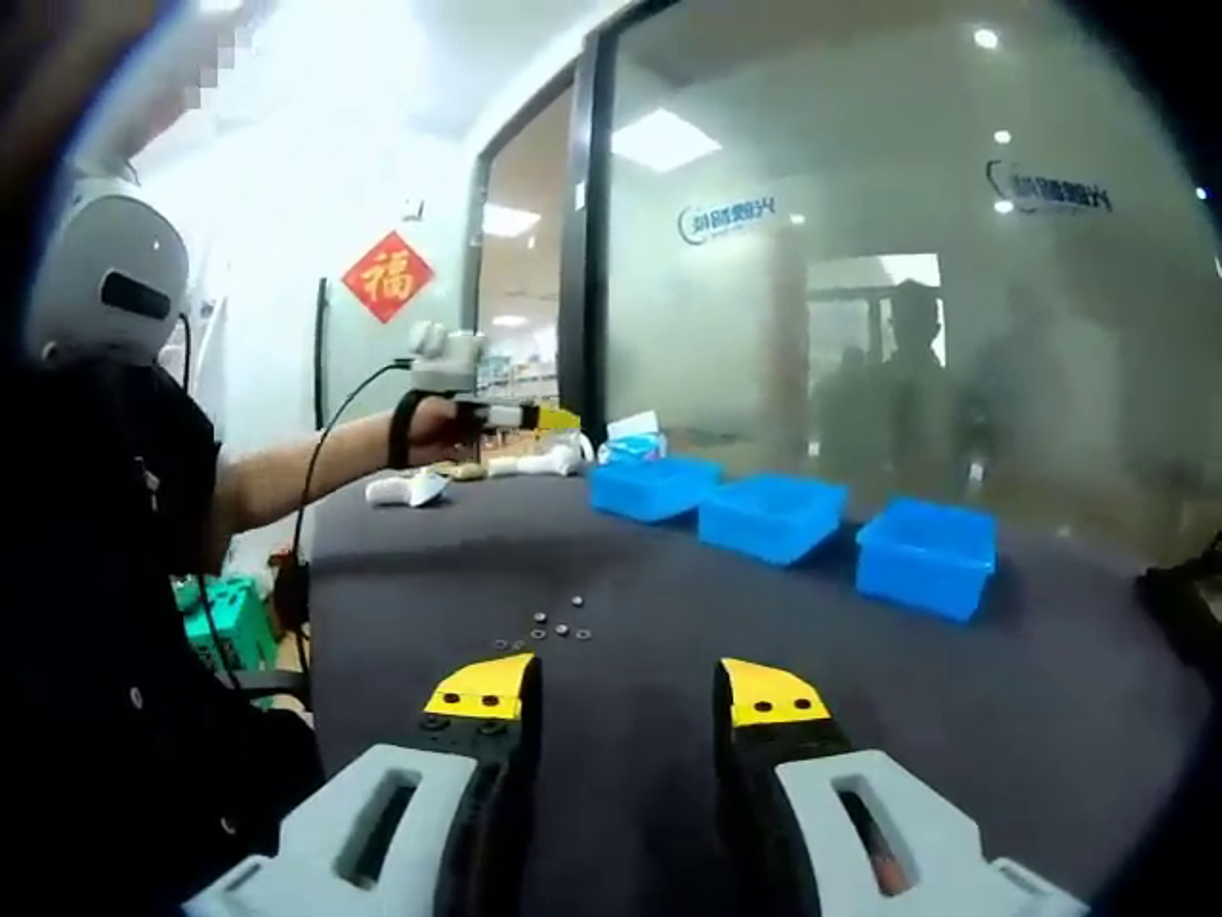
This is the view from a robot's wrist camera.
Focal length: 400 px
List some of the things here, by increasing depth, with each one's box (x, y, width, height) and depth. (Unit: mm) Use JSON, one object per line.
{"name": "blue plastic bin", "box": [855, 499, 142, 124], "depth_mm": 229}
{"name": "blue plastic bin", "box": [699, 474, 149, 91], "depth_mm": 351}
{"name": "white plastic device", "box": [407, 321, 78, 73], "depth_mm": 355}
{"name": "blue plastic bin", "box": [590, 457, 130, 66], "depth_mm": 474}
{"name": "white plastic device", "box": [365, 470, 84, 38], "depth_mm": 538}
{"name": "white plastic device", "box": [487, 443, 95, 35], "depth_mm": 758}

